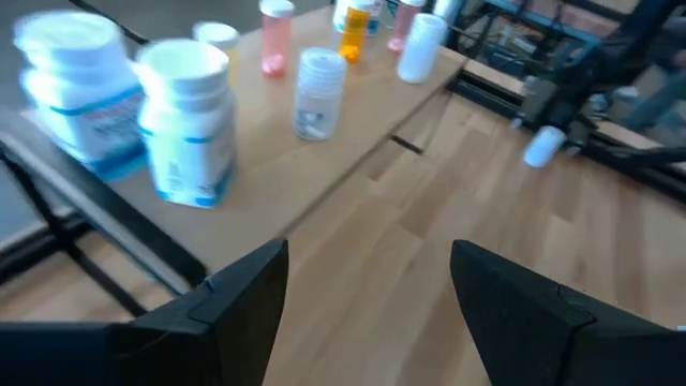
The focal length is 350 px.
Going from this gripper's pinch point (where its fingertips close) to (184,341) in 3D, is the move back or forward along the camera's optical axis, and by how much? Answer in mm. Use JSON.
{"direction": "back", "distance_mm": 61}

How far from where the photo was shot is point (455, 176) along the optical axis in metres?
0.513

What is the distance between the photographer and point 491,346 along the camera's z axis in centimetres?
8.4

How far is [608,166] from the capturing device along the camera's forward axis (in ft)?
2.002

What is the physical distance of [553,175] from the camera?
0.561 m

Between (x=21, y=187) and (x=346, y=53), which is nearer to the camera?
(x=21, y=187)

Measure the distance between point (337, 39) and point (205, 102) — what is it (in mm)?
286

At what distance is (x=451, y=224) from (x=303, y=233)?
190mm

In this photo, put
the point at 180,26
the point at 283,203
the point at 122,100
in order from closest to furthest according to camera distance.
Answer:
the point at 122,100, the point at 283,203, the point at 180,26

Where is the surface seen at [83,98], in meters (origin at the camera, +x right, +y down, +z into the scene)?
(-0.127, -0.047, 0.166)

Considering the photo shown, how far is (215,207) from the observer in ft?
0.693

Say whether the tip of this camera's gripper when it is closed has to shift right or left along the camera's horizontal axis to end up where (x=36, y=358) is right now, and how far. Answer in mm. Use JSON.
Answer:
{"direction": "left", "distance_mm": 41}

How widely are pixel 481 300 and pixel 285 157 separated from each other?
0.192 metres

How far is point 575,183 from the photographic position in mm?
556

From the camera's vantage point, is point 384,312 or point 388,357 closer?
point 388,357

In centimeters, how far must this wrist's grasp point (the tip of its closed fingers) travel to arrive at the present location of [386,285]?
27.1

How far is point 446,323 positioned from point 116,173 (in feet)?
1.033

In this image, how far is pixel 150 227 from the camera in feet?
0.511

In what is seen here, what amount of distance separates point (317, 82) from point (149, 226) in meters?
0.141

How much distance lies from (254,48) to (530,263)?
40.3 cm

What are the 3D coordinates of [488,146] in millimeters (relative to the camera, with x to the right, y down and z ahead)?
(241, -83, 582)

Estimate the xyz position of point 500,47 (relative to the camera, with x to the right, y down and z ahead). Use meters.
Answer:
(1.088, -1.041, 2.421)

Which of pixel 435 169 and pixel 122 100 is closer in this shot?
pixel 122 100

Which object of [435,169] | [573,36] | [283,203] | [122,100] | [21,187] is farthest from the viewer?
[573,36]

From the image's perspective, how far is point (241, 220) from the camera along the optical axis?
210 millimetres

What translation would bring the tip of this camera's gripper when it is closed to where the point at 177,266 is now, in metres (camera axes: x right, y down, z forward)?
(-0.082, 0.011, 0.038)

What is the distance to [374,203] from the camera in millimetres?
446
